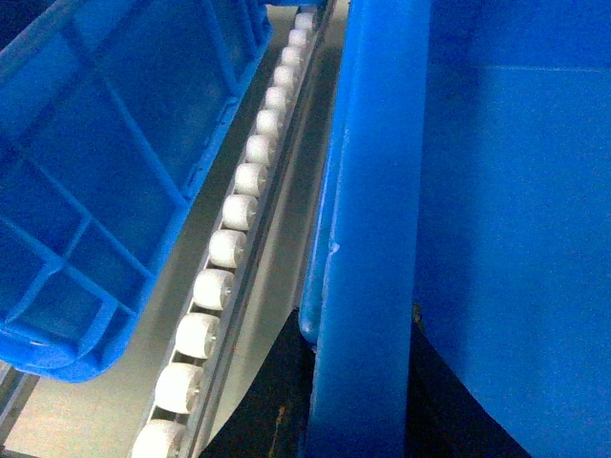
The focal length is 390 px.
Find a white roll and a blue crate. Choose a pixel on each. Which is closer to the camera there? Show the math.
White roll: pixel (227, 243), depth ≈ 30.2 cm
Blue crate: pixel (121, 93), depth ≈ 22.2 cm
Comparison: 22.2 < 30.2
Answer: blue crate
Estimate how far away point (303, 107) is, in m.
0.418
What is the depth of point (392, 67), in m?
0.077
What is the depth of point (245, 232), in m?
0.315
